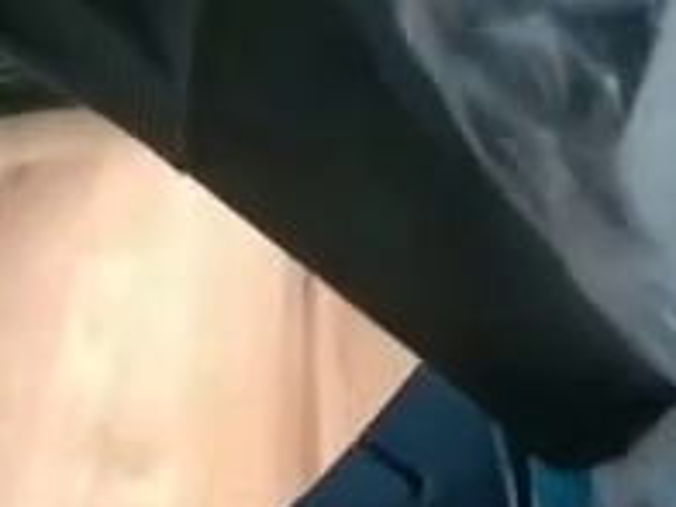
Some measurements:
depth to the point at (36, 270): 453 mm.
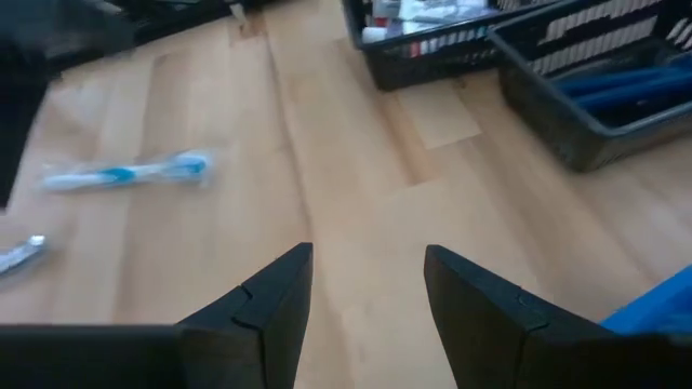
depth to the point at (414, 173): 240 mm.
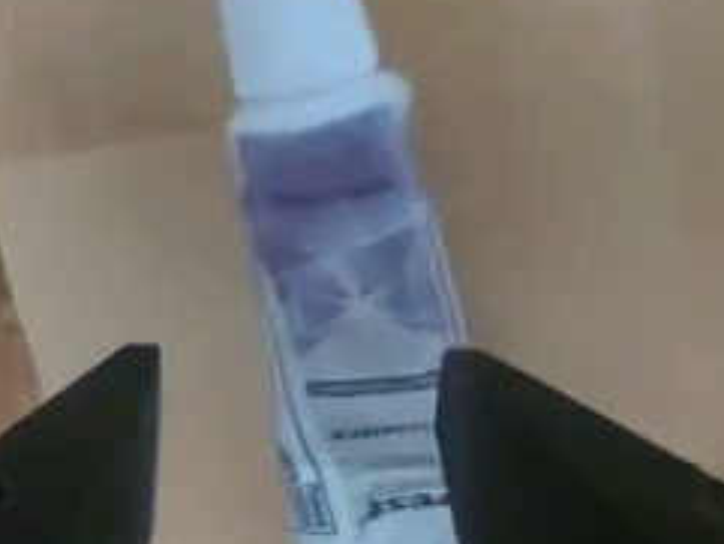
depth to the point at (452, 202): 134 mm.
